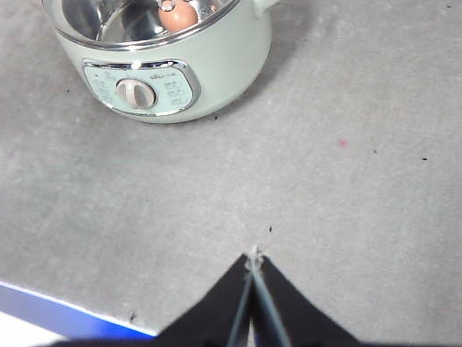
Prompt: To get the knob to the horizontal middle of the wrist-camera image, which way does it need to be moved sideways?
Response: Right.

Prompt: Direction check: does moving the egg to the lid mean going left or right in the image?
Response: Left.

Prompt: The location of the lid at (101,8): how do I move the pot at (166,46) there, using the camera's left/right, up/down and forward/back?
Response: Left by 0.097 meters, up by 0.076 meters, forward by 0.096 meters.

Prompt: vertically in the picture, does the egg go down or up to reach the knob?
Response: Down.

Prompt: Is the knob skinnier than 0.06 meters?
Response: Yes.

